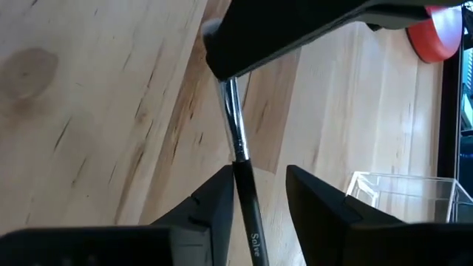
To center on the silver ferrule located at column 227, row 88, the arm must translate left.
